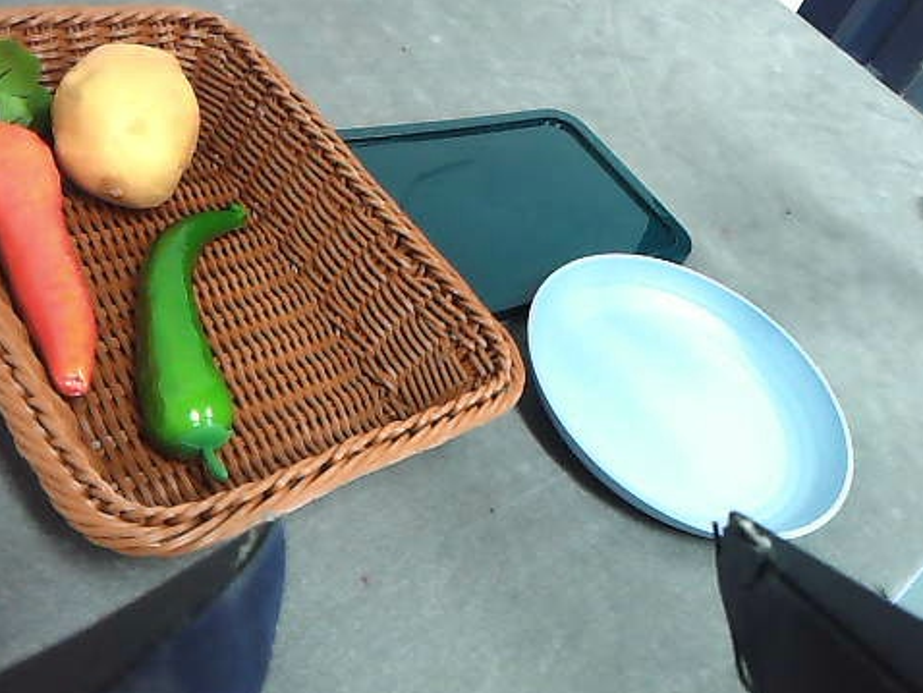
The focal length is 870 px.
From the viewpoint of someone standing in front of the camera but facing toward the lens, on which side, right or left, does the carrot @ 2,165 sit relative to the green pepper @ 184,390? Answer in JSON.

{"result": "right"}

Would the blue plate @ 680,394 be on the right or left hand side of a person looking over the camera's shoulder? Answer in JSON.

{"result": "right"}

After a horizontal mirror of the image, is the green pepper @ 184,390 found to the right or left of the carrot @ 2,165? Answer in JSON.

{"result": "left"}

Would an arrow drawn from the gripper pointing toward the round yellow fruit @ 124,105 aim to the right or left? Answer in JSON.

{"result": "left"}

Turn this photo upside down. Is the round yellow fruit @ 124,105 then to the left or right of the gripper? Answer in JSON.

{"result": "right"}

